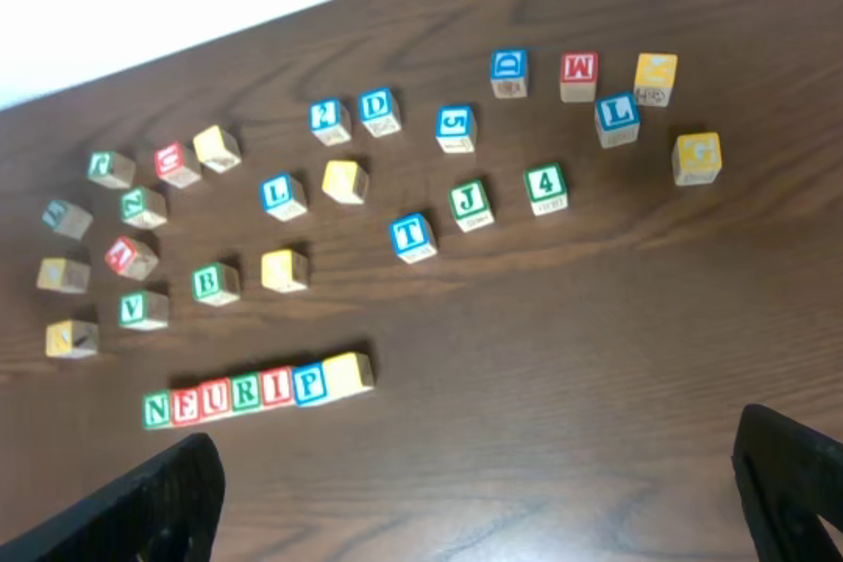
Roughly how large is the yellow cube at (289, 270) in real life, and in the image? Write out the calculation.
Real size ≈ 3.8 cm
Edge pixels: (263, 270), (306, 270)
Size in pixels = 306 - 263 = 43 px
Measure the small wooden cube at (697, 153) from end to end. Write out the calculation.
Real size ≈ 3.8 cm
Edge pixels: (697, 135), (697, 183)
Size in pixels = 183 - 135 = 48 px
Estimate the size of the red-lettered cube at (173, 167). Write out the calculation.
Real size ≈ 3.9 cm
Edge pixels: (158, 174), (195, 158)
Size in pixels = sqrt((195 - 158)^2 + (174 - 158)^2) = 40 px
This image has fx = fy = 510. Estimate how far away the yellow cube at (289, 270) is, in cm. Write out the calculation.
Depth = focal length * real size / size in pixels = 510 * 3.8 / 43 = 45.1 cm
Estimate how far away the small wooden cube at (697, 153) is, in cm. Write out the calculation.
Depth = focal length * real size / size in pixels = 510 * 3.8 / 48 = 40.4 cm
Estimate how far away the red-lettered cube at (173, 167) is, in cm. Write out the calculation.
Depth = focal length * real size / size in pixels = 510 * 3.9 / 40 = 49.7 cm
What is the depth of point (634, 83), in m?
0.451
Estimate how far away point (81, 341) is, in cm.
50.4
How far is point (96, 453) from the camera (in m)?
0.491
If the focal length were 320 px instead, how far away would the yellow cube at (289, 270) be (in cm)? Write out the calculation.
Depth = focal length * real size / size in pixels = 320 * 3.8 / 43 = 28.3 cm
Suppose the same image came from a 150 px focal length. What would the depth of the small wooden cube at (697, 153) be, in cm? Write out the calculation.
Depth = focal length * real size / size in pixels = 150 * 3.8 / 48 = 11.9 cm
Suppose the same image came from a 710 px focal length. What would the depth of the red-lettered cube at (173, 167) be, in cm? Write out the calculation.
Depth = focal length * real size / size in pixels = 710 * 3.9 / 40 = 69.2 cm
